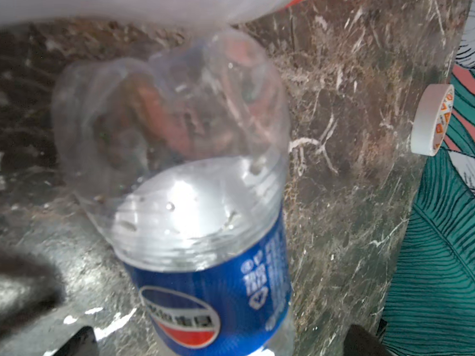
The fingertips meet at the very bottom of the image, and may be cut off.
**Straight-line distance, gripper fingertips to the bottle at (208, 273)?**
approx. 35 millimeters

